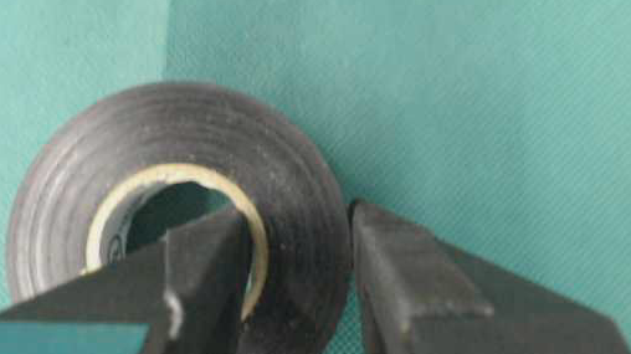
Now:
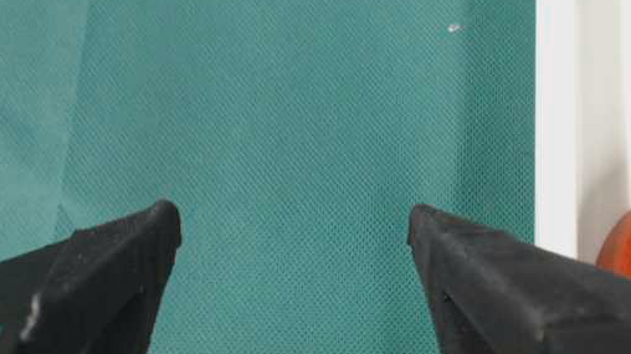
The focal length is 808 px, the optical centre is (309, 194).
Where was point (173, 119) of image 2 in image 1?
hidden
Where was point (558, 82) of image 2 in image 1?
out of view
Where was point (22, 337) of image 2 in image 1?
on the gripper
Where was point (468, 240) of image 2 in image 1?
on the gripper
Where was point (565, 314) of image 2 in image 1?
on the gripper
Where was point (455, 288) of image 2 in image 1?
on the gripper
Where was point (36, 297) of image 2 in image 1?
on the gripper
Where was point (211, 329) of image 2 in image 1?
out of view
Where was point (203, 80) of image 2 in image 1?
hidden
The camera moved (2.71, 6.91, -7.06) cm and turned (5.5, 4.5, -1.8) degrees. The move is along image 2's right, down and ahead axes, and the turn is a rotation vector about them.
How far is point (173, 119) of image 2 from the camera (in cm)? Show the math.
In image 1: hidden, so can't triangulate
Depth ~ 25.1 cm
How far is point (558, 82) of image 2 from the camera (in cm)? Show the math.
In image 1: out of view, so can't triangulate
Depth ~ 21.5 cm
